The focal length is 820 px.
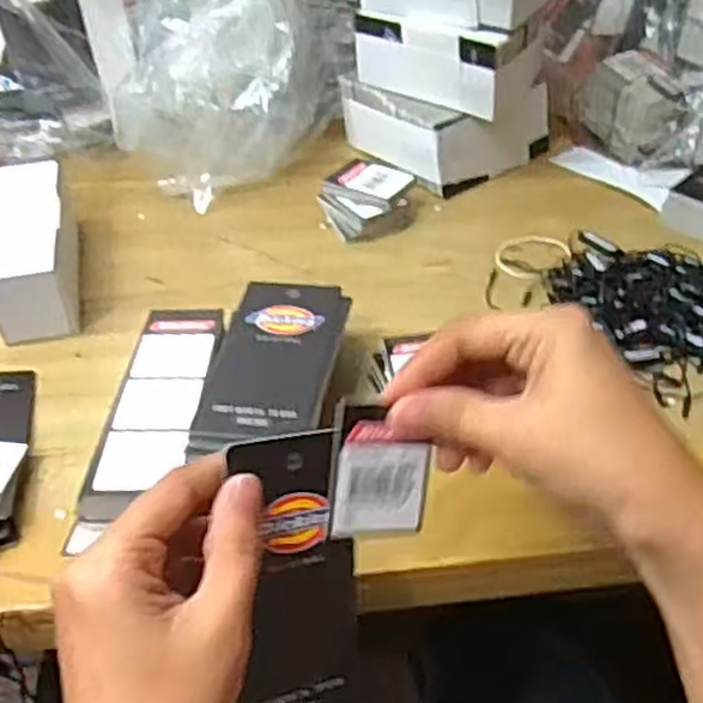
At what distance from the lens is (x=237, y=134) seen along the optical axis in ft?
1.773

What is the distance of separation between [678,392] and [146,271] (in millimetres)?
310

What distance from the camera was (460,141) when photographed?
53.7cm

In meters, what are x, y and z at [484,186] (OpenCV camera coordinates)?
(0.092, -0.115, 0.562)

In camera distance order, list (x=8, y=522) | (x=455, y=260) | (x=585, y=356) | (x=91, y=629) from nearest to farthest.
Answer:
(x=91, y=629)
(x=585, y=356)
(x=8, y=522)
(x=455, y=260)

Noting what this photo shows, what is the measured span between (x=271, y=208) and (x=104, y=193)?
0.118 metres

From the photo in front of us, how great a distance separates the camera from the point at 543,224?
20.49 inches

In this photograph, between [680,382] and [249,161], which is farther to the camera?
[249,161]

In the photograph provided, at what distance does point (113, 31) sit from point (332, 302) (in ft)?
1.048

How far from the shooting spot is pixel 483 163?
55.5 cm

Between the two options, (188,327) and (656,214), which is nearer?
(188,327)

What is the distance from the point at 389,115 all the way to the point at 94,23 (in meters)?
0.222

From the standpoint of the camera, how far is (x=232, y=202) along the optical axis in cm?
55.3

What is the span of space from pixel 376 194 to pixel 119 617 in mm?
339

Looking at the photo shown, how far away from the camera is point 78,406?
41.2 centimetres

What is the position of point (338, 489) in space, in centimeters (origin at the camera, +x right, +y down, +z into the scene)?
(-0.5, 4.9, 29.1)

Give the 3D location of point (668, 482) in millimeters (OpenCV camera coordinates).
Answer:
(97, 40, 245)

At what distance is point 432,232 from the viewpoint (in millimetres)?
521

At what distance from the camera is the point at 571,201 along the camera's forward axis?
54.1 centimetres

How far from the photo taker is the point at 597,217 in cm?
52.4

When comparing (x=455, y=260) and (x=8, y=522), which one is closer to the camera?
(x=8, y=522)

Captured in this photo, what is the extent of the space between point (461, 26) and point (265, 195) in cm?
16.9

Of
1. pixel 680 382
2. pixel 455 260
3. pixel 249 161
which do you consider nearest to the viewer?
pixel 680 382
